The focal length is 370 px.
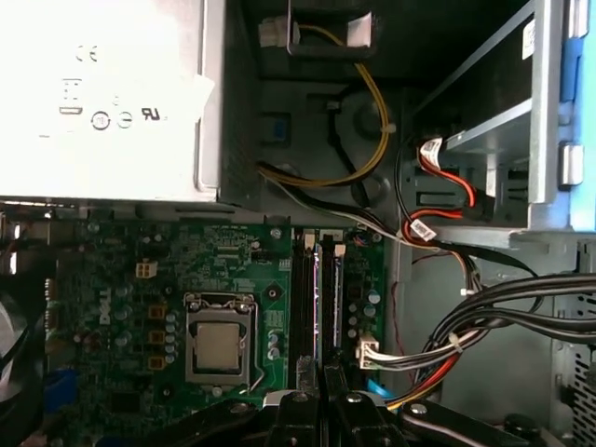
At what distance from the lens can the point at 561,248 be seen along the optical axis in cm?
22.9

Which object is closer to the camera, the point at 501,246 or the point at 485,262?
the point at 501,246

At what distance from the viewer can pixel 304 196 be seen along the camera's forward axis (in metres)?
0.260

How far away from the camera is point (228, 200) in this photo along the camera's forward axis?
0.144m

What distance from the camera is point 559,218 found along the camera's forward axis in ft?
0.402

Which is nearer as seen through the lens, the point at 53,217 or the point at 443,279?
the point at 53,217

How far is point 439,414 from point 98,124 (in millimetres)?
137

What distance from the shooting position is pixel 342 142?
276 mm

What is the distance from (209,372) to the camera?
263 mm

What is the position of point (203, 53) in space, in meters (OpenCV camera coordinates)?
(-0.031, -0.059, 0.124)

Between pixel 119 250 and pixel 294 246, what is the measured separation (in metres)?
0.127

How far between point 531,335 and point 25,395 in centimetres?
35.1

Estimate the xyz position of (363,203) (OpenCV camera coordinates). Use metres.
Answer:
(0.049, -0.018, 0.273)

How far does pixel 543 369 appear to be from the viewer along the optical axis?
292 mm

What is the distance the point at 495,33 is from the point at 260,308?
0.212 meters

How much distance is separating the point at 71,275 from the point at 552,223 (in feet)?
0.952

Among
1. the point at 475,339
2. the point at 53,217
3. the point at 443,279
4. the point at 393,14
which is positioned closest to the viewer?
the point at 393,14

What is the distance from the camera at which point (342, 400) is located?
0.104 m

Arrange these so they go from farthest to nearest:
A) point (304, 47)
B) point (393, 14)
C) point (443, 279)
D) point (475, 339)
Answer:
point (443, 279)
point (475, 339)
point (393, 14)
point (304, 47)

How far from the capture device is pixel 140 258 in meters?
0.266

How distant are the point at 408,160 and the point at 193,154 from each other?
188 millimetres

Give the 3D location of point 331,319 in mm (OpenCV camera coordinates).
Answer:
(24, 63, 254)

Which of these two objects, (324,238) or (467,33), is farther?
(324,238)
